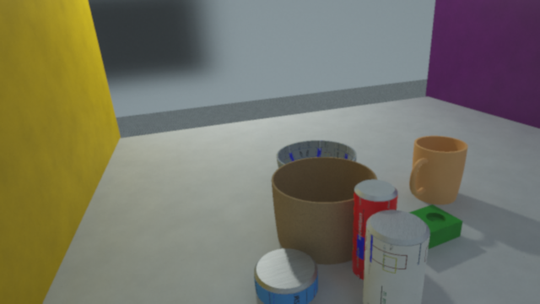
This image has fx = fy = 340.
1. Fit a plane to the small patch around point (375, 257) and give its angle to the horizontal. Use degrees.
90°.
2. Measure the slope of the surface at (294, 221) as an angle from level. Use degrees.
88°.
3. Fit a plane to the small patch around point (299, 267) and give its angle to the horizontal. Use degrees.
0°.
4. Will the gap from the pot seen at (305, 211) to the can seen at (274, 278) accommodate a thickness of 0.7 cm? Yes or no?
Yes.
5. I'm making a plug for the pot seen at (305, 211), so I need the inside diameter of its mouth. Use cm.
15.7 cm.
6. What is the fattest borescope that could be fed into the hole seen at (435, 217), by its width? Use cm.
2.9 cm.
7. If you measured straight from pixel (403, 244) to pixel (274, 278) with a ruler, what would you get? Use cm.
16.9 cm.
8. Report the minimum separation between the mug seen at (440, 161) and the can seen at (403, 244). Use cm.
20.7 cm.
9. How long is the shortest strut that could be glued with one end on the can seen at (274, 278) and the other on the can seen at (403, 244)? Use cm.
5.8 cm.
